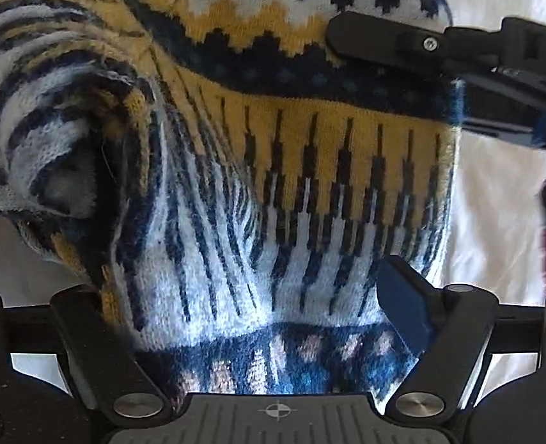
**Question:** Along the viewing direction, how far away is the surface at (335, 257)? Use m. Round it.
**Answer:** Somewhere near 0.16 m.

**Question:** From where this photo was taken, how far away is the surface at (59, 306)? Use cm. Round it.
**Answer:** Close to 9 cm.

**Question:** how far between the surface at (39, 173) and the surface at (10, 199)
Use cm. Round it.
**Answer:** That's roughly 2 cm.

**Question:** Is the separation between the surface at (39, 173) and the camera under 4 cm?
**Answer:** No.

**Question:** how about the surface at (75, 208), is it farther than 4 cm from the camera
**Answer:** Yes.

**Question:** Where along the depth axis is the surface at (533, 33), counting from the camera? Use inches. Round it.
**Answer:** The depth is 5 in.

